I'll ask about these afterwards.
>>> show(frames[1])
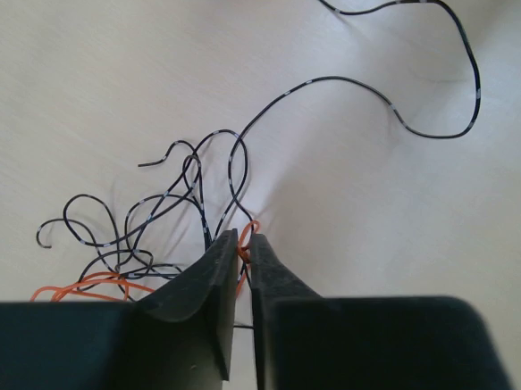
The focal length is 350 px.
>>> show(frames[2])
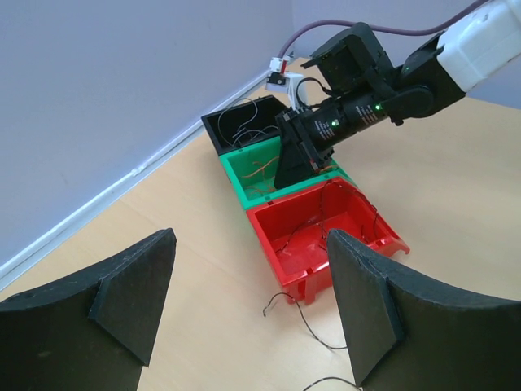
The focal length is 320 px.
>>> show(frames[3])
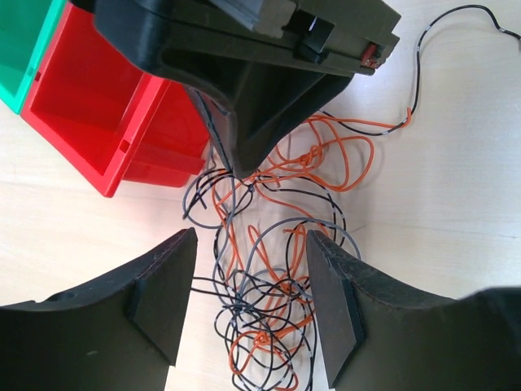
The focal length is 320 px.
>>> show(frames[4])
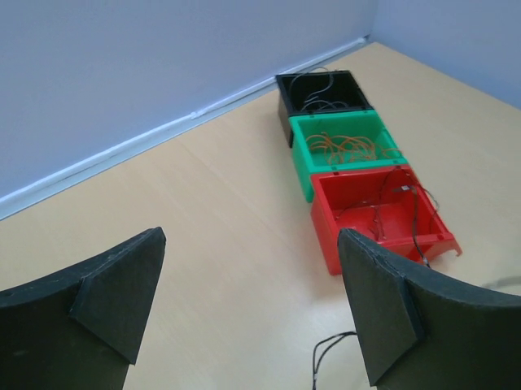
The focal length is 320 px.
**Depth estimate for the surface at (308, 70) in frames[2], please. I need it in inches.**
From where the picture was taken, the surface at (308, 70) in frames[2] is about 31.6 inches away.

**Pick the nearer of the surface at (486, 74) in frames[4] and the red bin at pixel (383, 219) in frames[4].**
Looking at the surface at (486, 74) in frames[4] and the red bin at pixel (383, 219) in frames[4], the camera sits closer to the red bin at pixel (383, 219) in frames[4].

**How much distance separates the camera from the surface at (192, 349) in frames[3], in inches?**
From the lens, the surface at (192, 349) in frames[3] is about 10.2 inches away.

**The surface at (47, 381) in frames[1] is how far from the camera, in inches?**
The surface at (47, 381) in frames[1] lies at roughly 1.2 inches from the camera.

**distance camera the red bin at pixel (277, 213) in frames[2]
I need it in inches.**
From the lens, the red bin at pixel (277, 213) in frames[2] is about 17.0 inches away.

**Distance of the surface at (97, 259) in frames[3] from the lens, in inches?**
From where the picture was taken, the surface at (97, 259) in frames[3] is about 12.3 inches away.

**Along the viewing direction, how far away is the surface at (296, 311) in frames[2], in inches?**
The distance between the lens and the surface at (296, 311) in frames[2] is 15.9 inches.

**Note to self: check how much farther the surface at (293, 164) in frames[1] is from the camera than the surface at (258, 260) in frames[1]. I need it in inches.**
Seen from the camera, the surface at (293, 164) in frames[1] lies further off than the surface at (258, 260) in frames[1] by about 3.5 inches.

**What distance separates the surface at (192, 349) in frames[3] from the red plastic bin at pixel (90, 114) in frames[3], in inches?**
In the real scene, the surface at (192, 349) in frames[3] and the red plastic bin at pixel (90, 114) in frames[3] are separated by 8.5 inches, point to point.

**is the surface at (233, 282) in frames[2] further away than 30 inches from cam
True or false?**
False

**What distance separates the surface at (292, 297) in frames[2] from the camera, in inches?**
The z-distance from the camera to the surface at (292, 297) in frames[2] is 15.4 inches.

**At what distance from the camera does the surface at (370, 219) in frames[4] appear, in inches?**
Looking through the camera, the surface at (370, 219) in frames[4] is about 18.3 inches away.

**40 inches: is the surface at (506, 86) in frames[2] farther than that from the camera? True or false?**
False

